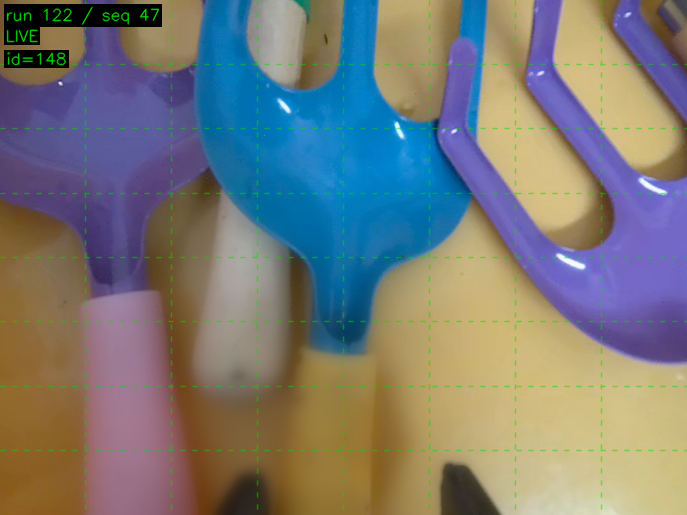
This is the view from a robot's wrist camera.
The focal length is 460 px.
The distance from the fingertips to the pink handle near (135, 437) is five centimetres.
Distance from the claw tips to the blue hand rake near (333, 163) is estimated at six centimetres.
